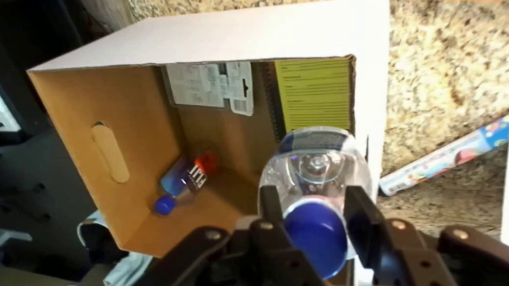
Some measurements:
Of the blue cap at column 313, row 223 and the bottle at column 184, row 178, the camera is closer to the blue cap.
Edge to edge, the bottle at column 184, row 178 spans 2.7 inches.
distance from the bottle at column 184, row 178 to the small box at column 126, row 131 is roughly 5.2 inches
